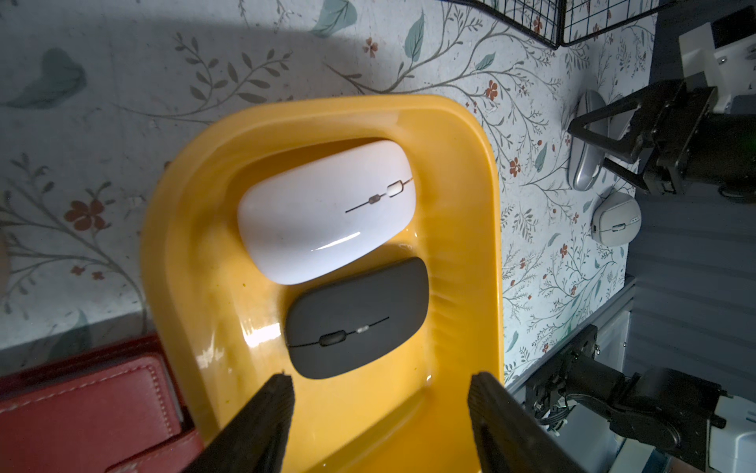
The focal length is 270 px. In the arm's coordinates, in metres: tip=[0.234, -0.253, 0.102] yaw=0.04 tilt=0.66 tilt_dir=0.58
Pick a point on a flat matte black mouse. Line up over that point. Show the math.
Flat matte black mouse: pixel (356, 317)
Spot straight below the gripper: (314, 318)
Error right in the picture ≈ 0.024 m
Error up in the picture ≈ -0.003 m
Picture right, in the arm's axes = (cos(yaw), sin(yaw)) = (cos(0.04), sin(0.04)) = (0.999, 0.040)
Picture up, in the arm's axes = (-sin(yaw), cos(yaw)) = (-0.040, 0.999)
Move = error right × picture right + error up × picture up = 0.024 × (0.999, 0.040) + (-0.003) × (-0.040, 0.999) = (0.024, -0.002) m
New position = tip + move = (0.234, -0.253) + (0.024, -0.002) = (0.258, -0.255) m
Distance to move = √(0.024² + (-0.002)²) = 0.024 m
Lined up before moving (within 0.02 m)? 0.024 ≥ 0.02, so no
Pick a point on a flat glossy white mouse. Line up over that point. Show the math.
Flat glossy white mouse: pixel (323, 213)
Spot straight below the gripper: (314, 318)
Error right in the picture ≈ 0.005 m
Error up in the picture ≈ 0.055 m
Picture right, in the arm's axes = (cos(yaw), sin(yaw)) = (cos(0.04), sin(0.04)) = (0.999, 0.040)
Picture up, in the arm's axes = (-sin(yaw), cos(yaw)) = (-0.040, 0.999)
Move = error right × picture right + error up × picture up = 0.005 × (0.999, 0.040) + 0.055 × (-0.040, 0.999) = (0.003, 0.055) m
New position = tip + move = (0.234, -0.253) + (0.003, 0.055) = (0.237, -0.198) m
Distance to move = √(0.003² + 0.055²) = 0.055 m
Lined up before moving (within 0.02 m)? 0.055 ≥ 0.02, so no
